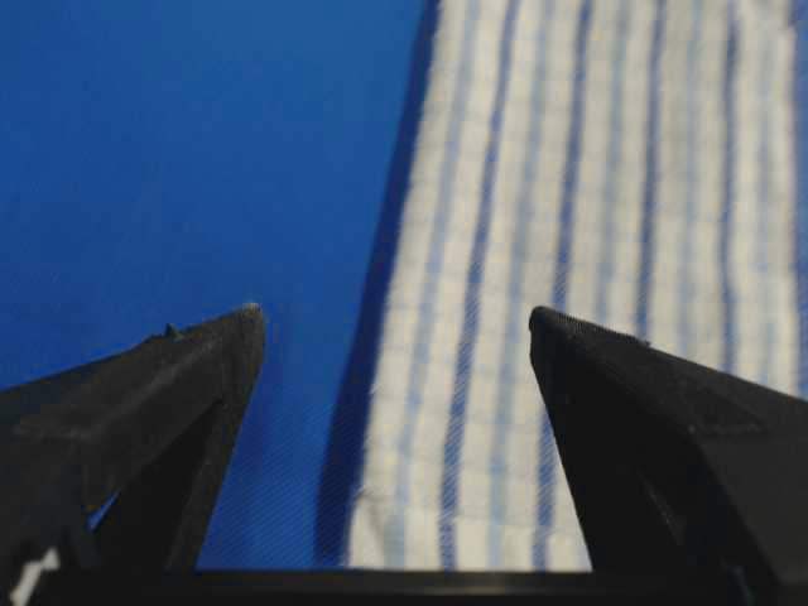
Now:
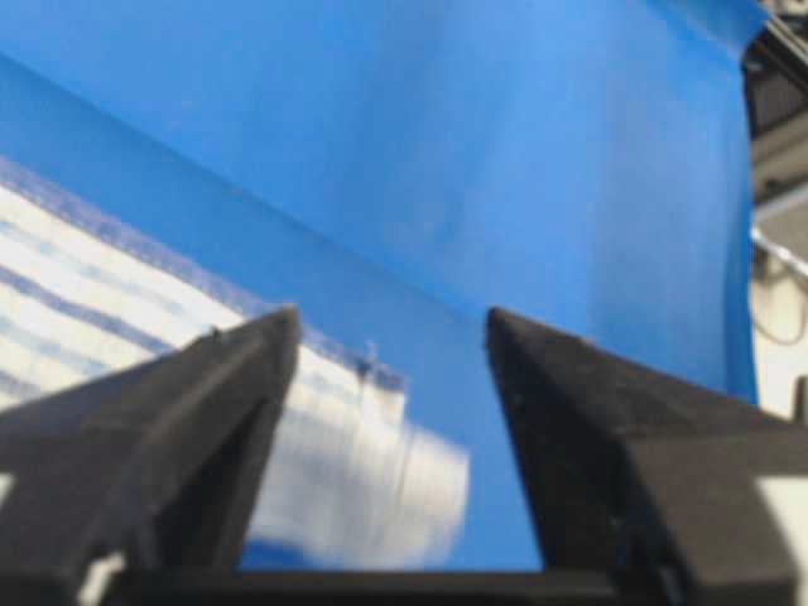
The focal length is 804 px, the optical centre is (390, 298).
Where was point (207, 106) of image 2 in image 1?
out of view
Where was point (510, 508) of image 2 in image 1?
out of view
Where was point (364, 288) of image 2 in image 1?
out of view
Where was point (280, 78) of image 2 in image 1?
out of view
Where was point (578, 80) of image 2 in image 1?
out of view
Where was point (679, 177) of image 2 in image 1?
out of view
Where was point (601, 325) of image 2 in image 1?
out of view
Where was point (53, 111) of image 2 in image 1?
out of view
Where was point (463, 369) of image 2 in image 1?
out of view
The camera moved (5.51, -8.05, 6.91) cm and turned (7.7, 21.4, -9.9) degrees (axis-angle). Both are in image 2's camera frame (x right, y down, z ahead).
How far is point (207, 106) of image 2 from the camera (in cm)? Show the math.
Same point in image 1: out of view, so can't triangulate
Depth by eye ≈ 28.9 cm
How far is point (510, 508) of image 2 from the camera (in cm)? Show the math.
Same point in image 1: out of view, so can't triangulate
Depth by eye ≈ 30.1 cm
